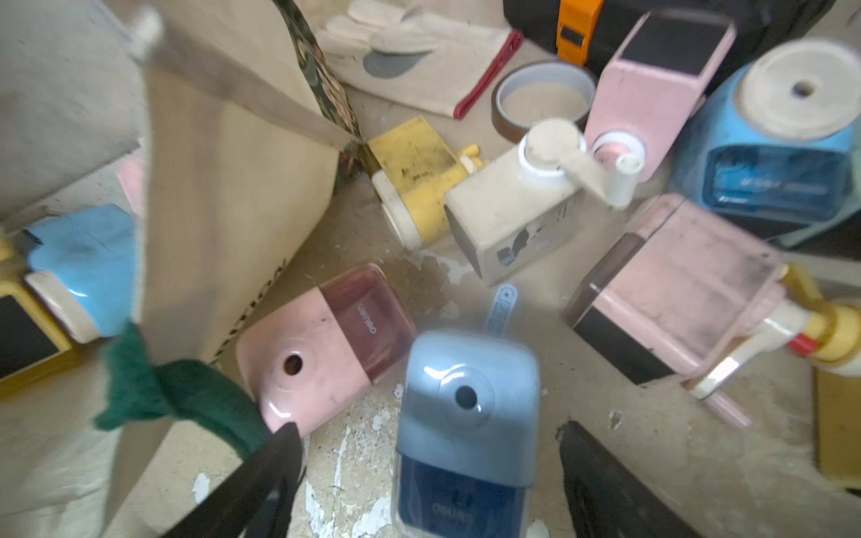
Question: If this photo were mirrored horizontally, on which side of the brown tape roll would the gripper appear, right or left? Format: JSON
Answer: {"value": "right"}

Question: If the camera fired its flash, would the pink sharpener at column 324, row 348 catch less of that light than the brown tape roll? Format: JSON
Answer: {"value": "no"}

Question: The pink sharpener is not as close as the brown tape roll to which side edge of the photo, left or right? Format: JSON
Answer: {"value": "right"}

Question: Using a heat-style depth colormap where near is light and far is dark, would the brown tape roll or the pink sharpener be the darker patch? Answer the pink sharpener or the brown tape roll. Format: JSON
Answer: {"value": "the brown tape roll"}

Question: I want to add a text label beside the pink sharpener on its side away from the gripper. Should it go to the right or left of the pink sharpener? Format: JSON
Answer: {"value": "left"}

